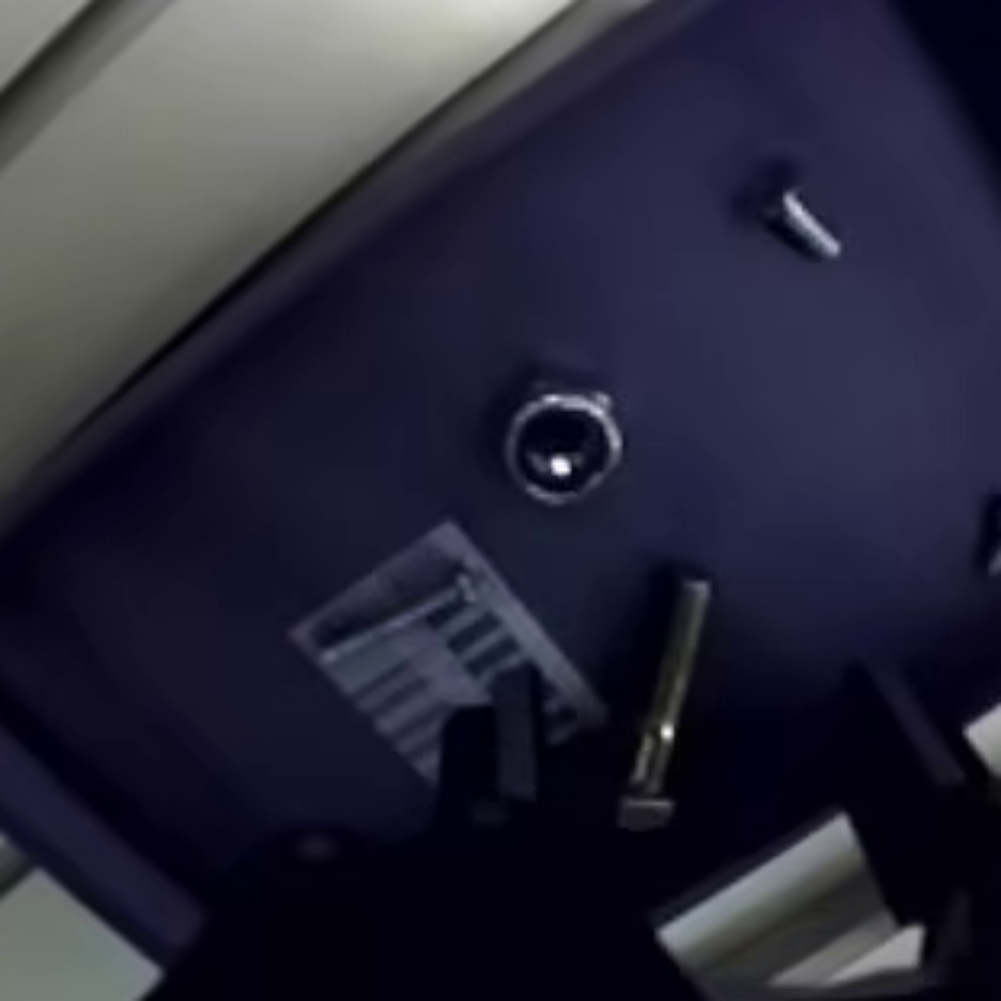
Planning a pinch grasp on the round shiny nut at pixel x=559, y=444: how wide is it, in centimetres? That'd be about 1.8 centimetres.
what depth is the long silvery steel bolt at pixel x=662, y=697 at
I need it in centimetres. I'd estimate 21.3 centimetres.
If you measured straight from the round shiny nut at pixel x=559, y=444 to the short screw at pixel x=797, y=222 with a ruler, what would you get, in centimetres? About 5.1 centimetres, straight-line.
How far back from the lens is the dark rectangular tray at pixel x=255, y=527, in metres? Around 0.205 metres.
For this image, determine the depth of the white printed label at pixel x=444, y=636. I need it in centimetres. It's roughly 21.6 centimetres from the lens.
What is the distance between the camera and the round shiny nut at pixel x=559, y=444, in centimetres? Maybe 19.3 centimetres.
